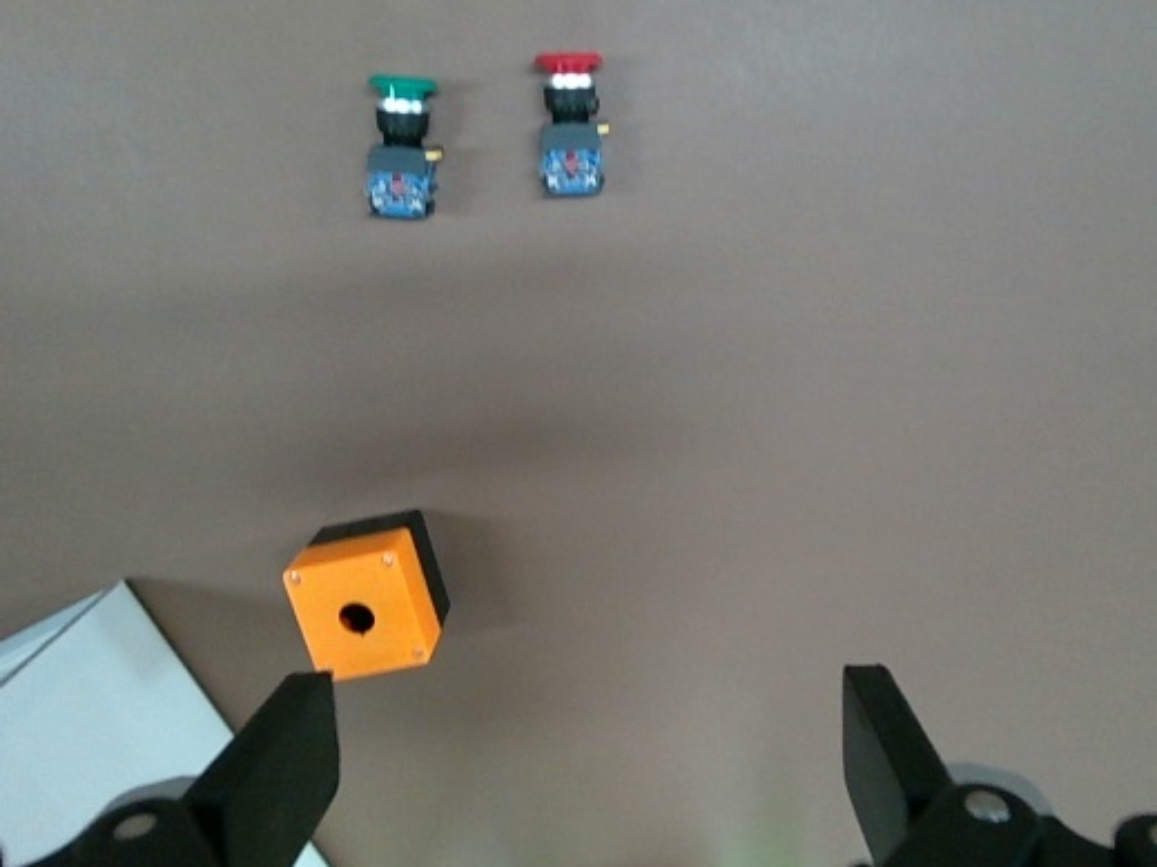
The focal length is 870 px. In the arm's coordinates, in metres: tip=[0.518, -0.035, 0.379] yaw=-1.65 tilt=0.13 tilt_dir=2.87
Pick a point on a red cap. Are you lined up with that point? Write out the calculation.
Red cap: at (556, 63)
Where the gripper would land: (638, 314)
Offset right in the picture ≈ -0.044 m
Offset up in the picture ≈ 0.146 m
Picture right, in the arm's axes = (cos(yaw), sin(yaw)) = (cos(-1.65), sin(-1.65)) = (-0.079, -0.997)
Picture up, in the arm's axes = (-sin(yaw), cos(yaw)) = (0.997, -0.079)
Move = offset right × picture right + offset up × picture up = -0.044 × (-0.079, -0.997) + 0.146 × (0.997, -0.079) = (0.149, 0.032) m
Target = tip + move = (0.518, -0.035) + (0.149, 0.032) = (0.667, -0.003) m
Length of the move = √(0.149² + 0.032²) = 0.152 m
Lined up (within 0.02 m)? 0.152 ≥ 0.02, so no
